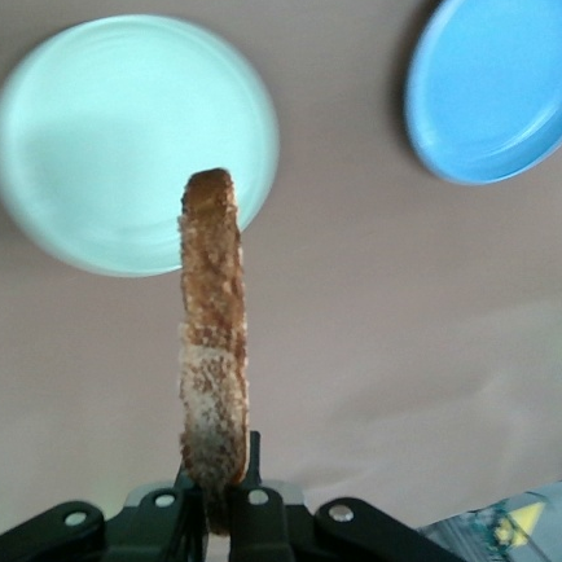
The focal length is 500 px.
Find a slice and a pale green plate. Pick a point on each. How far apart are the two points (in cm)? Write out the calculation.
Slice: at (214, 369), depth ≈ 12.4 cm
Pale green plate: at (97, 163), depth ≈ 38.6 cm
Gap in the image plane ≈ 15.5 cm
Depth gap = 38.6 − 12.4 = 26.2 cm
Total distance = √(gap in the image plane² + depth gap²) = √(15.5² + 26.2²) = 30.4 cm
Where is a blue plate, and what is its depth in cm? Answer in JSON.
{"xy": [512, 78], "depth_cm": 45.4}
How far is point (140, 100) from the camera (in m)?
0.371
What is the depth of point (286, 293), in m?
0.519
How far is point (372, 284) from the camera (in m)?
0.546
